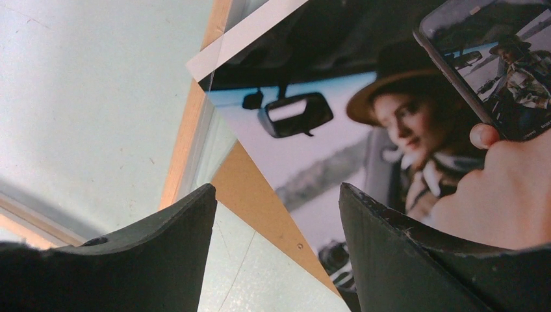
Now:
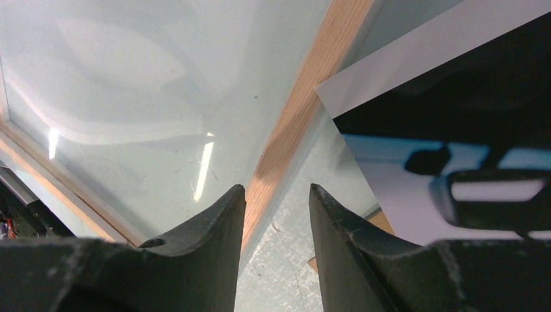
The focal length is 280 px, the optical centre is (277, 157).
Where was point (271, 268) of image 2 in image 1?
hidden
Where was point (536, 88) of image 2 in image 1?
[288, 54]
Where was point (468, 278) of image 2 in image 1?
on the gripper
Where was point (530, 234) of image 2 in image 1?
[310, 132]
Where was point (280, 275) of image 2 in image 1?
hidden
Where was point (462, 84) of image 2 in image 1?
[258, 56]
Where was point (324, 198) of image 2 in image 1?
on the gripper
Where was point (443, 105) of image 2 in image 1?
[252, 67]
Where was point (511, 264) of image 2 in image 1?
on the gripper
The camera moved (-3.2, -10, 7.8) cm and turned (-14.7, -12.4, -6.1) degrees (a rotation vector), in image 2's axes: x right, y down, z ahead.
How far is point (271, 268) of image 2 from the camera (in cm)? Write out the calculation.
In image 1: hidden, so can't triangulate
Estimated depth ≈ 20.5 cm
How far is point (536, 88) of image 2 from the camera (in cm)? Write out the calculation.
In image 1: (288, 54)
Lens distortion: small
With the camera's turn undone = (288, 54) rotated by (14.7, 12.4, 6.1) degrees = (374, -39)
Parallax in x = 374 - 536 = -162 px
Pixels from centre = 374 - 277 = 97 px
Depth = (focal length × move right - pixels from centre × move ahead) / parallax = (280 × (-3.2) - 97 × 7.8) / (-162) = (-896 - 756.6) / (-162) = -1652.6 / (-162) = 10.2 cm
